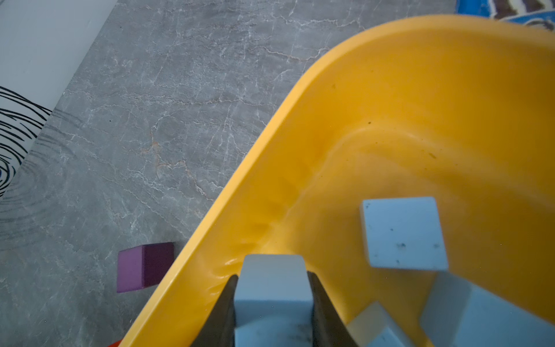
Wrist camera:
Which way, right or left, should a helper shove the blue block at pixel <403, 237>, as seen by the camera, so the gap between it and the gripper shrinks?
left

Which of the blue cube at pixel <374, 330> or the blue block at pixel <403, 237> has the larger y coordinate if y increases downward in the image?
the blue cube

